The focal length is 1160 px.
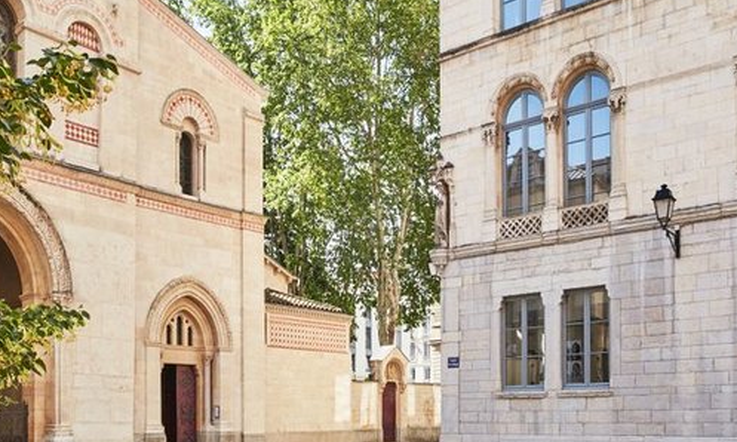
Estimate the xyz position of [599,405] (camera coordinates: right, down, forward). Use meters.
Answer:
(3.71, 2.95, 18.67)

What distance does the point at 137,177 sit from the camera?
25304mm

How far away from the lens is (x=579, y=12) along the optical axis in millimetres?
19628

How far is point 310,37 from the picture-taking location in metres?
36.3

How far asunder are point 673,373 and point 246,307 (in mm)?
13035

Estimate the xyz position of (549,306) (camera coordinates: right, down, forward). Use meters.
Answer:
(3.08, 1.45, 19.78)

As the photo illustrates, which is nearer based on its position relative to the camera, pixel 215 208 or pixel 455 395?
pixel 455 395

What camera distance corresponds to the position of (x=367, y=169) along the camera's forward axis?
3603cm

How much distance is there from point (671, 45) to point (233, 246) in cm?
1329

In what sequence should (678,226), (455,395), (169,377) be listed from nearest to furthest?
(678,226) → (455,395) → (169,377)

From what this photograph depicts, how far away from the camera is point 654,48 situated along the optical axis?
60.5 feet

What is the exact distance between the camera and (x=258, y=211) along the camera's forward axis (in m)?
28.9

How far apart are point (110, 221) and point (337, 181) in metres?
12.2

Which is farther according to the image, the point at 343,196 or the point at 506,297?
the point at 343,196

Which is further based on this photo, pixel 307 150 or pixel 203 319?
pixel 307 150

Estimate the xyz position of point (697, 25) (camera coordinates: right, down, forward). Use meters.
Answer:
(5.09, -3.01, 17.82)

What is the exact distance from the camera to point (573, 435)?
19.1 m

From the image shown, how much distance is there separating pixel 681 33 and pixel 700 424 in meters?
6.00

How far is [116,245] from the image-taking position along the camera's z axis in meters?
24.2

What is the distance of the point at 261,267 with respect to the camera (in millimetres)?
28831

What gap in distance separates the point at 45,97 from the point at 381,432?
2864 centimetres

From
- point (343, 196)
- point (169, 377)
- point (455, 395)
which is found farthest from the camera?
point (343, 196)

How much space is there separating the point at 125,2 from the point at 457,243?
9.53 m
